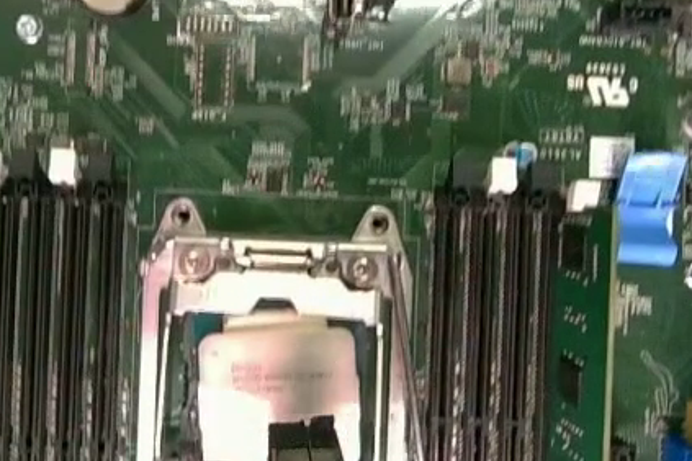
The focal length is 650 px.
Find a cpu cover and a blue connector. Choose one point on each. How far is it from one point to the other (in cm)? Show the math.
Cpu cover: pixel (280, 264), depth ≈ 17.9 cm
Blue connector: pixel (650, 208), depth ≈ 18.0 cm
Gap across the image ≈ 10.5 cm
Depth gap = 18.0 − 17.9 = 0.1 cm
Total distance = √(gap across the image² + depth gap²) = √(10.5² + 0.1²) = 10.5 cm
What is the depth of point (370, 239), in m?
0.183
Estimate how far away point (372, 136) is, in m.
0.185
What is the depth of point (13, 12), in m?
0.187
